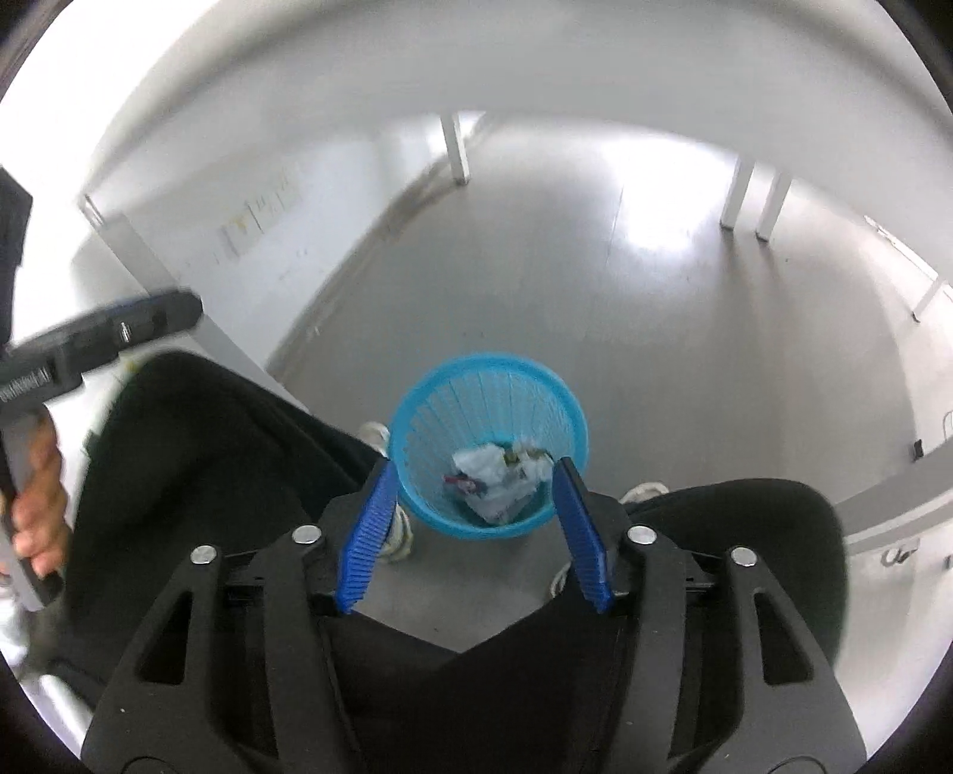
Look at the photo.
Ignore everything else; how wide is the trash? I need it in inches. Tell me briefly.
Around 6 inches, I'd say.
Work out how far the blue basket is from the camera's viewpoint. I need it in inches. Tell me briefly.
24 inches from the camera.
